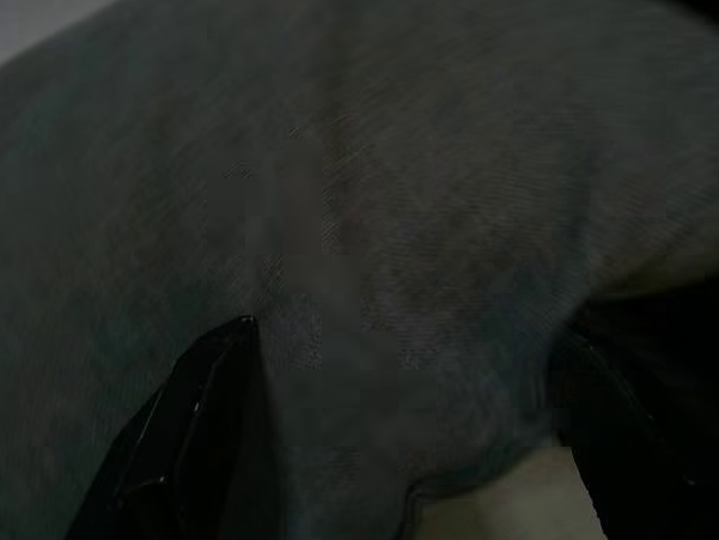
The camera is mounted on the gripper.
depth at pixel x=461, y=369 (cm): 10.2
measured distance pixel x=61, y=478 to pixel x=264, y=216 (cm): 6.9
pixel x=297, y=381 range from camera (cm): 10.6
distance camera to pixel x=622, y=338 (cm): 8.7
